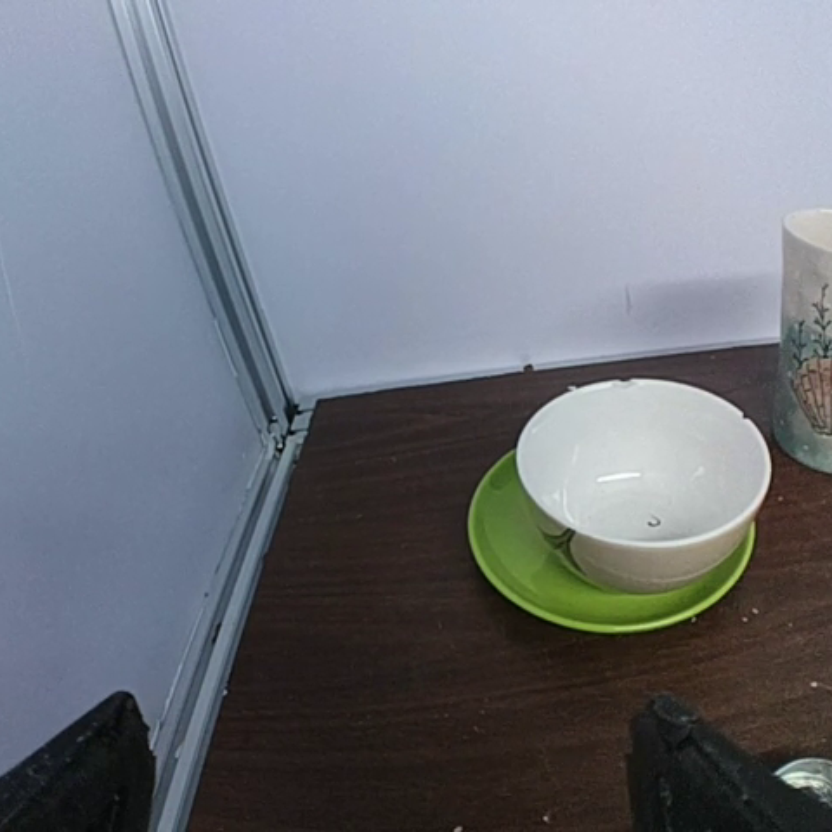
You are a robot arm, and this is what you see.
(1) How close are the fingertips to the green saucer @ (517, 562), distance-wise?
Options: 0.10 meters | 0.20 meters
Solution: 0.20 meters
(2) Where does the white bowl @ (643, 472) sit, left or right, with respect to the gripper?
Options: left | right
Solution: right
(3) Is the white bowl still farther away than 0.4 meters along the line the tool tip is pointing?
Options: Yes | No
Solution: No
